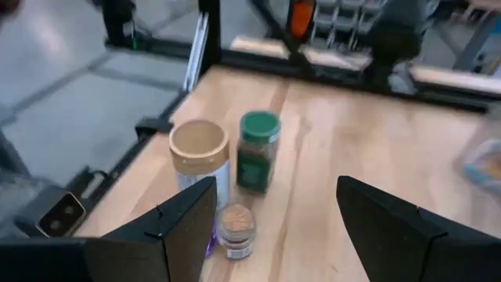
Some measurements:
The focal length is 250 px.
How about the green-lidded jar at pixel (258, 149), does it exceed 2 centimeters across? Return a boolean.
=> True
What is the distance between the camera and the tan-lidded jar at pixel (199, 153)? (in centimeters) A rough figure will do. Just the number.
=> 25
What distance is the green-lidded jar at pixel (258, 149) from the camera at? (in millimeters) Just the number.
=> 276
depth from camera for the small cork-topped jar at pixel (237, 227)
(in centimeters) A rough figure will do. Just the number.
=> 24
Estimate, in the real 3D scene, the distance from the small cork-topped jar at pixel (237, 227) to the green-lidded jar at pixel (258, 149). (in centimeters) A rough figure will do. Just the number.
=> 8
